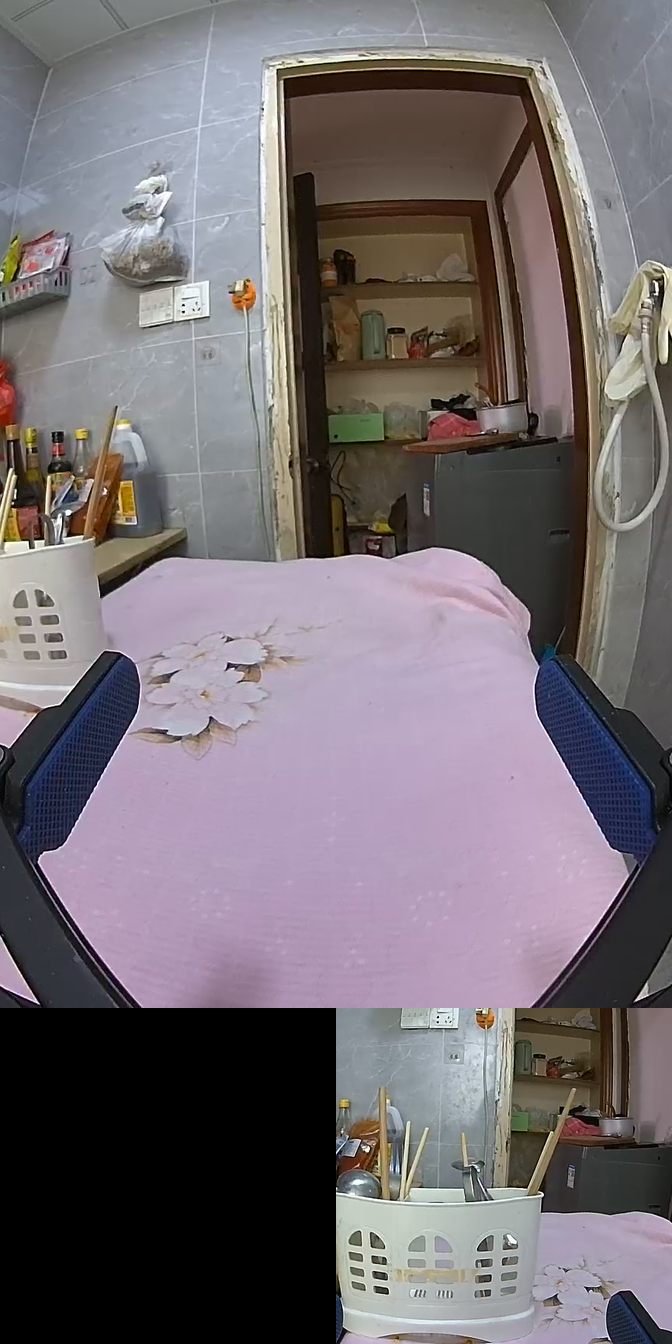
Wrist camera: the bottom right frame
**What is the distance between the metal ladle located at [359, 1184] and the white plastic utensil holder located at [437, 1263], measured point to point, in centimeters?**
11.1 centimeters

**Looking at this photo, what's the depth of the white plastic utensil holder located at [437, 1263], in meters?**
0.254 meters

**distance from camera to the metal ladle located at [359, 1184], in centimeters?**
29.4 centimeters

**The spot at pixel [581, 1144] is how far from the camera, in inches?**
56.3 inches

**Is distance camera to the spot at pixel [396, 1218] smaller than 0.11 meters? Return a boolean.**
false

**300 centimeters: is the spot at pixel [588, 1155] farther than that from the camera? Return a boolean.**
false

